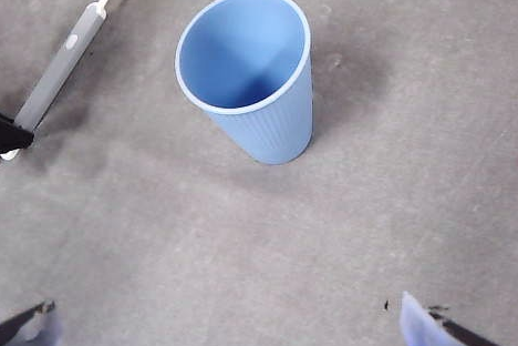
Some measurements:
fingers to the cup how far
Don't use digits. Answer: twenty-seven centimetres
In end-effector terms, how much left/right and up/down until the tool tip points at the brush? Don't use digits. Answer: fifteen centimetres left, four centimetres up
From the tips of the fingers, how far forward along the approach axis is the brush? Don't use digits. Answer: thirty-seven centimetres
